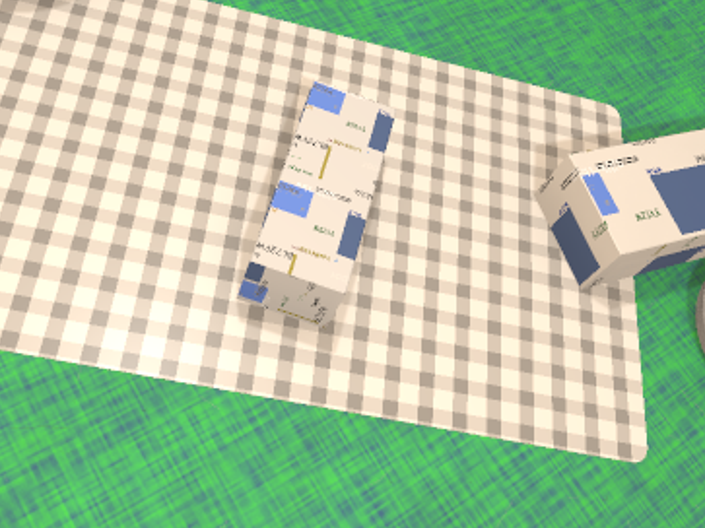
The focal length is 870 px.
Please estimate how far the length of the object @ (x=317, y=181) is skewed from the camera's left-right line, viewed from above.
76°

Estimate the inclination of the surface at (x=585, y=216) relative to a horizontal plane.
90°

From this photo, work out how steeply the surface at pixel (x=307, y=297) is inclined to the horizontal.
90°

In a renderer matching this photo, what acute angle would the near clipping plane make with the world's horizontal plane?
31°

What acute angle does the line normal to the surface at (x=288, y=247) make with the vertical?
0°

